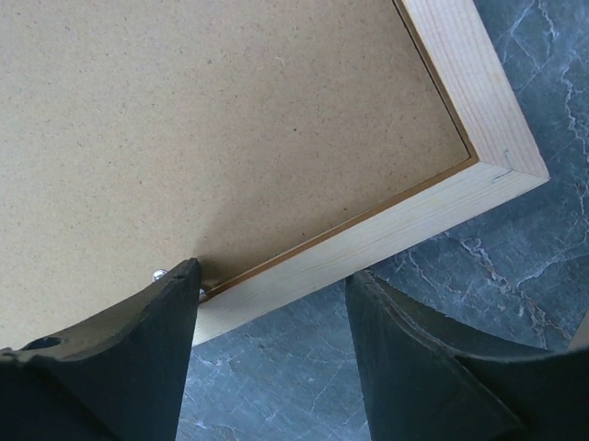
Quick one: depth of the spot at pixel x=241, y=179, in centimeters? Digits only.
14.3
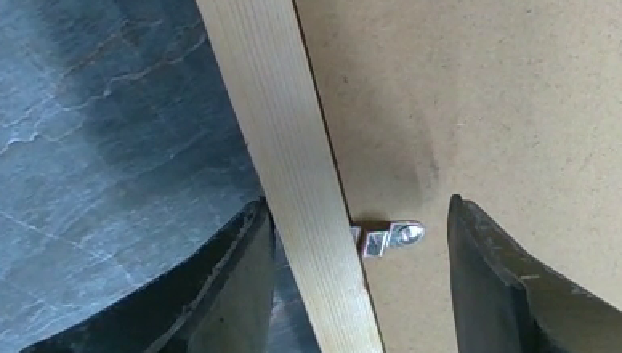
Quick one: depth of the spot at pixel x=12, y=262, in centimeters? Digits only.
16.4
